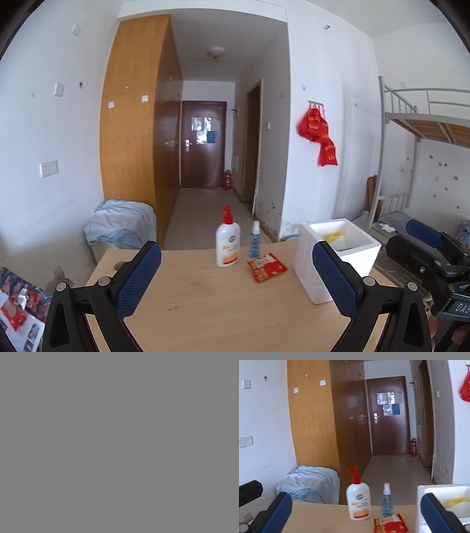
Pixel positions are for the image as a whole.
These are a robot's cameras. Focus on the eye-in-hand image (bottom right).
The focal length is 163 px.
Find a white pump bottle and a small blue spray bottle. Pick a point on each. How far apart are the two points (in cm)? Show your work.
White pump bottle: pixel (358, 503), depth ≈ 53.0 cm
Small blue spray bottle: pixel (386, 502), depth ≈ 54.7 cm
Gap across the image ≈ 9.9 cm
Depth gap = 54.7 − 53.0 = 1.7 cm
Straight-line distance = √(gap across the image² + depth gap²) = √(9.9² + 1.7²) = 10.0 cm
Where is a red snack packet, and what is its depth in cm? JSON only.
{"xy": [390, 525], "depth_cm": 47.0}
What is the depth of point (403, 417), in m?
3.954
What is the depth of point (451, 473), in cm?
153.9
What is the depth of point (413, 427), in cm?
393.4
